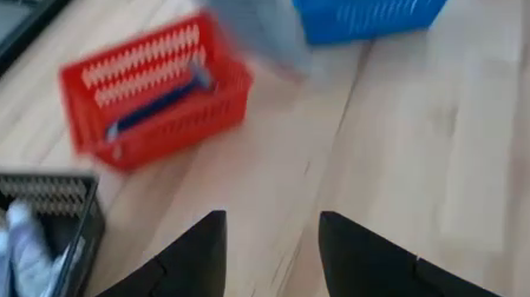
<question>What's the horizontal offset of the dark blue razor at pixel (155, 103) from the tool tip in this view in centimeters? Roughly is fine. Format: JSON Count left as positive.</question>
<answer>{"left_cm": 9}</answer>
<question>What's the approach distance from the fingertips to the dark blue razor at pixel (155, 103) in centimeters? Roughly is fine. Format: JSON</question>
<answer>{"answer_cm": 27}</answer>
